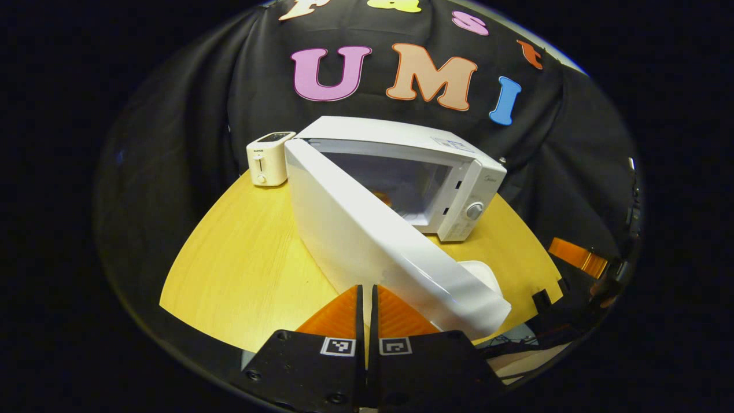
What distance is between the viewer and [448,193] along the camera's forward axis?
14.09 inches

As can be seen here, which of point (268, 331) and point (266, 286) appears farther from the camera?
point (266, 286)

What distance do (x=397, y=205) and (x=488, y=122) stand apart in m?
0.618

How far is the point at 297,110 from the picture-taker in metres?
0.607

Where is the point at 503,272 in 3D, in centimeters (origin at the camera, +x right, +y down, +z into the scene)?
(34.8, 18.9, 34.6)

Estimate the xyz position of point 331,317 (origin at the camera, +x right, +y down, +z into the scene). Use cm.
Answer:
(-2.2, 7.6, 9.1)

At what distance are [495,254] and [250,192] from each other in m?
0.761

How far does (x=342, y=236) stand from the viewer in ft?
0.578

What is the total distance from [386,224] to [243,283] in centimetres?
32.0

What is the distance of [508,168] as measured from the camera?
71.3 centimetres

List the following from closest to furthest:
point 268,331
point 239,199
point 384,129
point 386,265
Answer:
point 386,265 → point 268,331 → point 384,129 → point 239,199

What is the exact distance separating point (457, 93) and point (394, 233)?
0.722m

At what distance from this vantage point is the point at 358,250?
15.8 centimetres

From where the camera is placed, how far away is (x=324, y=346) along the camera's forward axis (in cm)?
5.9

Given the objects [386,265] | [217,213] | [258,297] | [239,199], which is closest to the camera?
[386,265]

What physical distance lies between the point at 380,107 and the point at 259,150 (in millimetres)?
451

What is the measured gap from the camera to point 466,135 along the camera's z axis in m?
0.639

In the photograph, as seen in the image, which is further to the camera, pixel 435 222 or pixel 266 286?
pixel 435 222

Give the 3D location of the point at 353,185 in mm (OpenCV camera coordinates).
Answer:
(-13, -22, 175)

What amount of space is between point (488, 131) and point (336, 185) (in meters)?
0.793

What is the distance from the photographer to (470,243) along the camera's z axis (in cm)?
43.0

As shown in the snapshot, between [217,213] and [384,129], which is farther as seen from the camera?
[217,213]

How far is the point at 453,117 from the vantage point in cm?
59.0
